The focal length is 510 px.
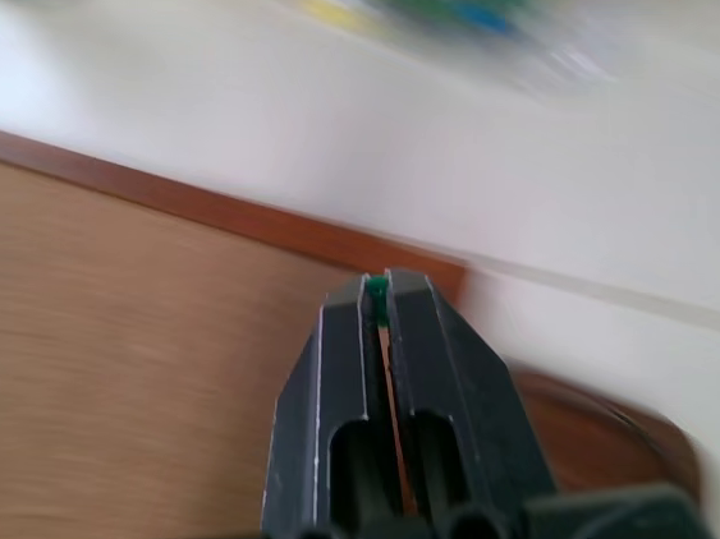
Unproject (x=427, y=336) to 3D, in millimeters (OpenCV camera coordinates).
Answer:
(10, 10, 74)

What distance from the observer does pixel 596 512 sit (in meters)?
0.048

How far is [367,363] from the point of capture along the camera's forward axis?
72mm

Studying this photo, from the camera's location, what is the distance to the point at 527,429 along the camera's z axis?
0.205 feet

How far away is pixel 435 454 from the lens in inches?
2.42

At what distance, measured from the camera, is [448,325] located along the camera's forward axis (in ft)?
0.250

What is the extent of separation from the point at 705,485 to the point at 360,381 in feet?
0.594

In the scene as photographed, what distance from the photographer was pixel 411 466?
6.3cm

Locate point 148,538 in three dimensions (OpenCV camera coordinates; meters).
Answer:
(-0.071, 0.091, 0.164)

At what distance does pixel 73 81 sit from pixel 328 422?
12.40 inches

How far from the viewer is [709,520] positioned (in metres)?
0.182

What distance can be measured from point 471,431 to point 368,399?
0.54 inches

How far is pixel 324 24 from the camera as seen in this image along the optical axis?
31.6 centimetres

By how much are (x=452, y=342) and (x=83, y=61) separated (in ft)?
1.075

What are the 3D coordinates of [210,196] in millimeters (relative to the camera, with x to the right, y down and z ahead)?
(-72, -35, 238)

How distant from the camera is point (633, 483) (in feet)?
0.596

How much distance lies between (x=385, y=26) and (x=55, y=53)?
0.209 m
